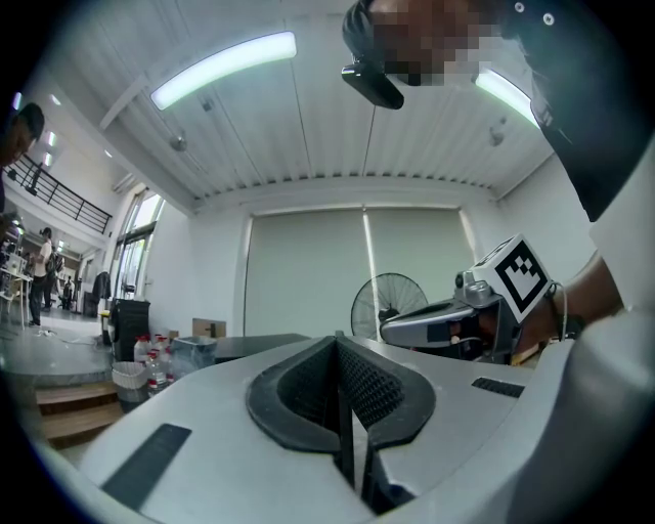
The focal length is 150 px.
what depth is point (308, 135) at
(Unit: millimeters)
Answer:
It's 1411 mm away.
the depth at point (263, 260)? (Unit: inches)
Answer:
Its depth is about 79.4 in.
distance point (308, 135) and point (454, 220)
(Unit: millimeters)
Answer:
That's roughly 2552 mm.
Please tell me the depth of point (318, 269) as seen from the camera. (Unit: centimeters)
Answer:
Depth: 199.0 cm.
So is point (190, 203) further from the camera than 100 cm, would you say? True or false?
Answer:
True
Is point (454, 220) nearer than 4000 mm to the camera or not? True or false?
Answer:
True
